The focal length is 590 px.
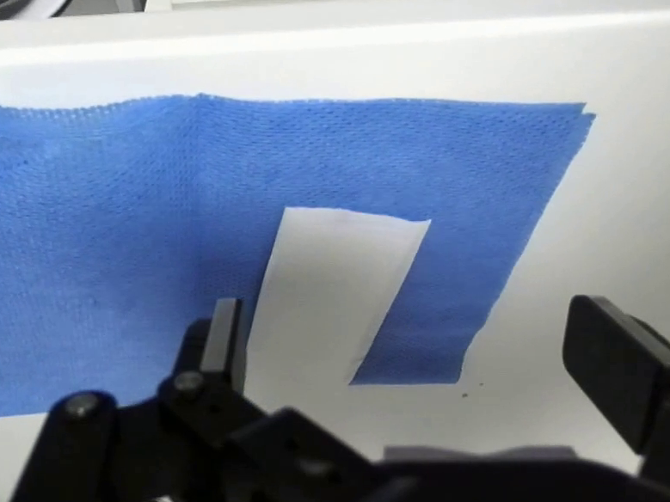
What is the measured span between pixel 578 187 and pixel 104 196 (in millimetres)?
249

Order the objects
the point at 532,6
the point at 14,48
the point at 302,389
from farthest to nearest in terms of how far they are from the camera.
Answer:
the point at 302,389 > the point at 532,6 > the point at 14,48

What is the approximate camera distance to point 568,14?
0.261 metres

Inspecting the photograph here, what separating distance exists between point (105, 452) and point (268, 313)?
279mm

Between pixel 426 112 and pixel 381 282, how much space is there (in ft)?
0.396

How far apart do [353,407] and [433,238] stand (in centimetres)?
19.1

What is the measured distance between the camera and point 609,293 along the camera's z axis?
0.408 m

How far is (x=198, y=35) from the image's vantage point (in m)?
0.242

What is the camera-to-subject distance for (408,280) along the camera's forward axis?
36.8cm

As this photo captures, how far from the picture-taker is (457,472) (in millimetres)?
84

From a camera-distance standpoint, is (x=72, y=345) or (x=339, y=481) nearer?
(x=339, y=481)

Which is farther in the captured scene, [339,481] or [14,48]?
[14,48]

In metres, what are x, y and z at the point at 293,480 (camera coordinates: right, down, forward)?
(-0.006, 0.032, 0.083)

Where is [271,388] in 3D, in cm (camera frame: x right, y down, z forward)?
(-4.8, 10.2, 43.6)

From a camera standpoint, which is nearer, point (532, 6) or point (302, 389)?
point (532, 6)

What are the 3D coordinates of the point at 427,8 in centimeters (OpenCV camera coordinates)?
(4.0, -10.6, 26.1)

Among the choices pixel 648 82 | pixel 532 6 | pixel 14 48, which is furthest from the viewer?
pixel 648 82

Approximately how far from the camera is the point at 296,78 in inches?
10.15

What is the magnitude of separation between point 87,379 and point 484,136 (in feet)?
0.926

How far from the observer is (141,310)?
0.336 m

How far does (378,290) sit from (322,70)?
15.6 cm

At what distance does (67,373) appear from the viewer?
361 millimetres

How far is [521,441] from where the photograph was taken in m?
0.558
